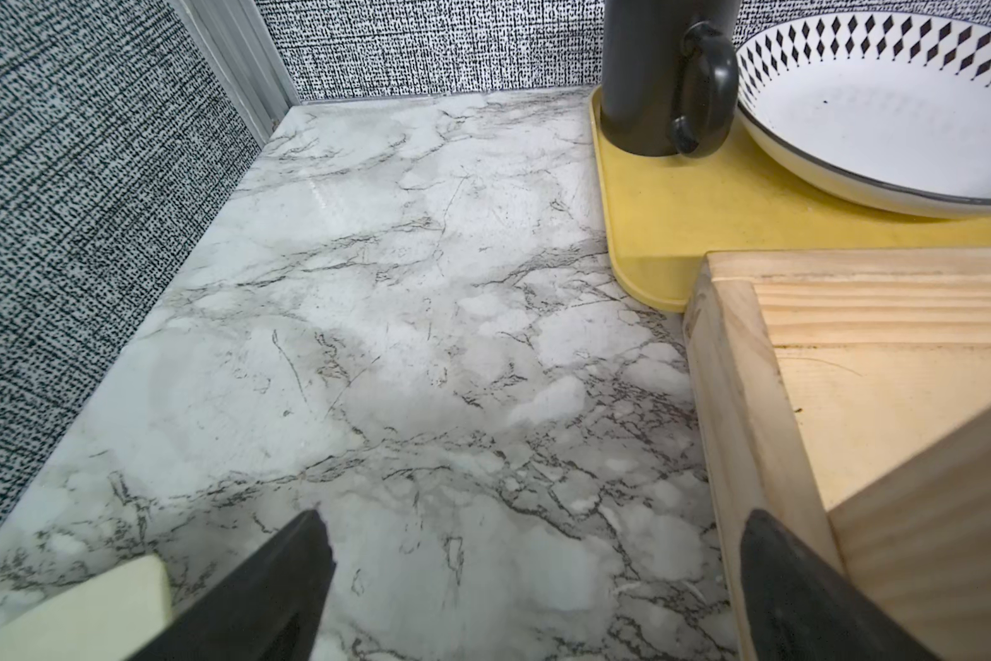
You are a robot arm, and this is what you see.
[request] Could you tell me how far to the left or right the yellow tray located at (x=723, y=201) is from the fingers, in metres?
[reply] 0.121 metres to the right
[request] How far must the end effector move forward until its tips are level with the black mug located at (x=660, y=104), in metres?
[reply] Around 0.219 metres
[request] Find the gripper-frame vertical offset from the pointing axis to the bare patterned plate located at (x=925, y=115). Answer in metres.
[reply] 0.059 metres up
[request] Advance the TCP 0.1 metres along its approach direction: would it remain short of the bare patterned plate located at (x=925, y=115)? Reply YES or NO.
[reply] YES
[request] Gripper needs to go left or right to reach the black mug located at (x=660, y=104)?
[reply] Right
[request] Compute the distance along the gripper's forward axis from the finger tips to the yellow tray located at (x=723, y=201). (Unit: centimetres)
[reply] Around 18.9 centimetres
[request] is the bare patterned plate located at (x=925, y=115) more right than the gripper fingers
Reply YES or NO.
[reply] YES
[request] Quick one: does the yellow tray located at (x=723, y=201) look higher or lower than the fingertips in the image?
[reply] Higher
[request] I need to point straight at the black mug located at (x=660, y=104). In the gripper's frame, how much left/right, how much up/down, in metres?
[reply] 0.084 metres to the right, then 0.066 metres up
